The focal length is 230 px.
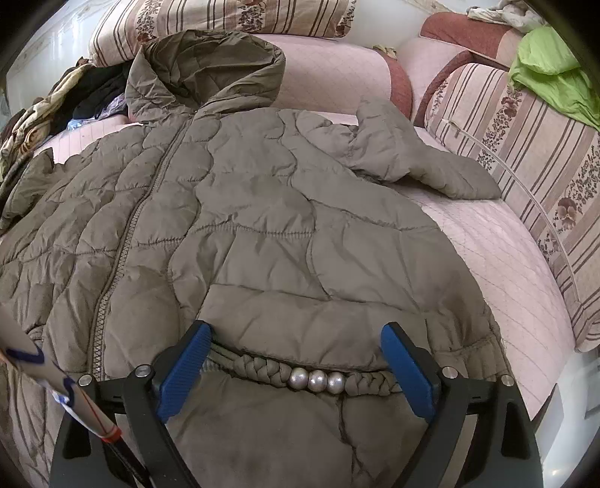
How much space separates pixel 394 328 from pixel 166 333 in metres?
0.113

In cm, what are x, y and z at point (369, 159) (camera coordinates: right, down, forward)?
(8.0, -10.8, 23.1)

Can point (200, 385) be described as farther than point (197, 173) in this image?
No

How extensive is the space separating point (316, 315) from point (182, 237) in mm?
103

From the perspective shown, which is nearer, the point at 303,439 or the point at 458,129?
the point at 303,439

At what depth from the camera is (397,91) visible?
1.547ft

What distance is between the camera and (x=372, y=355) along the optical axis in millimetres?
103

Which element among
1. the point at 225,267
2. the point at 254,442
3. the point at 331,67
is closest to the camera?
the point at 254,442

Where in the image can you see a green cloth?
(551, 78)

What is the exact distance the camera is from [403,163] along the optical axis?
215mm

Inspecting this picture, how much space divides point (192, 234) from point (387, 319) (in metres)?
0.135

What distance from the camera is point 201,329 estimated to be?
0.096 m

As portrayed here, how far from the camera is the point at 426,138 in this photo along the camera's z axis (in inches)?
19.05

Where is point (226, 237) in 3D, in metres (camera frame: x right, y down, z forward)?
(-0.046, -0.013, 0.148)

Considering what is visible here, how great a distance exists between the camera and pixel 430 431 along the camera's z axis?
0.042 metres

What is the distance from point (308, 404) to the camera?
0.092 meters

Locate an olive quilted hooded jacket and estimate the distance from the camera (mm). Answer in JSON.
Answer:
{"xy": [247, 210], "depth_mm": 168}

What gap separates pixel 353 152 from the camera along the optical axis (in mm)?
240

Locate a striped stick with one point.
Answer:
(56, 386)

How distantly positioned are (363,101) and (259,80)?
0.188 meters
